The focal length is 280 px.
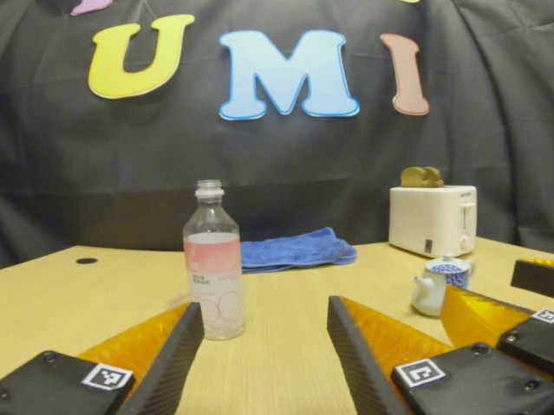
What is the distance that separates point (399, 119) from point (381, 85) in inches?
5.01

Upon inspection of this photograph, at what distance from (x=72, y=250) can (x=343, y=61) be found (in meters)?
1.068

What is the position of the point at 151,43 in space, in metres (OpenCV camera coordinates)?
(-0.388, -0.577, 0.657)

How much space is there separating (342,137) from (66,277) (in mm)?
798

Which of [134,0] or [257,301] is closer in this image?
[257,301]

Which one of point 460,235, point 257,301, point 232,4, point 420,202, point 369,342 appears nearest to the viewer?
point 369,342

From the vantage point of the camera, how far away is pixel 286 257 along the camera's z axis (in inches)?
23.80

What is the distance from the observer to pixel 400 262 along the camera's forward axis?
57.4 cm

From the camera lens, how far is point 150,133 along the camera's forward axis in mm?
685

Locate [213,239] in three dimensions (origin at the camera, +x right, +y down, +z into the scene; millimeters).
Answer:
(-65, 38, 280)

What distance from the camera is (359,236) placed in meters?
0.775

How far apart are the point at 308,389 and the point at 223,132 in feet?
2.195

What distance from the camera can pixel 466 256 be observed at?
1.709 ft

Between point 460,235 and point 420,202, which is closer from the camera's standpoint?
point 460,235

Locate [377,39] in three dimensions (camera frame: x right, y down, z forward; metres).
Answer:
(0.346, -0.609, 0.706)

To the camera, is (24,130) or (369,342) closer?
(369,342)

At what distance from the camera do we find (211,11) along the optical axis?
662 millimetres

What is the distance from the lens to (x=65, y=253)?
65.2cm

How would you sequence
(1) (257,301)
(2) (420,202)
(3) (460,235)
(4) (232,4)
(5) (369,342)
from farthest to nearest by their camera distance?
(4) (232,4), (2) (420,202), (3) (460,235), (1) (257,301), (5) (369,342)

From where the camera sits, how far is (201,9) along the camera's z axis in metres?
0.659

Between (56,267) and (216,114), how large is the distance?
2.074 feet

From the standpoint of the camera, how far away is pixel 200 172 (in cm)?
70.8

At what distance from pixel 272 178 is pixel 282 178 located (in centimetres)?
2.5
